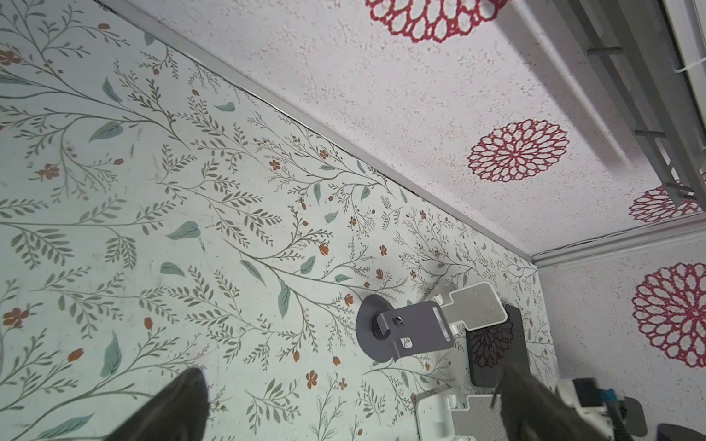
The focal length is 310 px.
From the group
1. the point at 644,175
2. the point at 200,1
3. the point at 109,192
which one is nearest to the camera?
the point at 109,192

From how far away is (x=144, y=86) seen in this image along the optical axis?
0.34 m

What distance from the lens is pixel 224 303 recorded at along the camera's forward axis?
33.0 centimetres

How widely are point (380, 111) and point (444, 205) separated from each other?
26.1cm

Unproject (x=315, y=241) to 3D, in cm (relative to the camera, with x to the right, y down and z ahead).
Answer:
(-5.3, 2.7, 42.6)

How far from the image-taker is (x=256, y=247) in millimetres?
371

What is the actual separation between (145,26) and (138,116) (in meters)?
0.13

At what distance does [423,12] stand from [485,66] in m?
0.12

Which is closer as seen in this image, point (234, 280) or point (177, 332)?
point (177, 332)

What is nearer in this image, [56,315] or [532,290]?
[56,315]

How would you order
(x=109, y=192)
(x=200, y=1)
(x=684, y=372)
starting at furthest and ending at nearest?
(x=684, y=372), (x=200, y=1), (x=109, y=192)

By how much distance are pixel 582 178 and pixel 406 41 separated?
476 mm

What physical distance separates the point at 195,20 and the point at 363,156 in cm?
30.0

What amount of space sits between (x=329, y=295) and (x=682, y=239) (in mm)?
848

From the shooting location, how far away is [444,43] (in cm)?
40.2

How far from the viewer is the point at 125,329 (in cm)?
27.5

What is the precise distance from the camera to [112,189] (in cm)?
29.8

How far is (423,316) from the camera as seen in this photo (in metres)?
0.38

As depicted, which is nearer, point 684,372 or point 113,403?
point 113,403

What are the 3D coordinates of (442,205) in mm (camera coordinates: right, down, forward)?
(194, -32, 667)

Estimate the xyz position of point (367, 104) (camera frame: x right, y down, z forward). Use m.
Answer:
(0.023, -0.179, 0.499)

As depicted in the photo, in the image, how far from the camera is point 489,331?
615 millimetres

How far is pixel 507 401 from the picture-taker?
92 millimetres
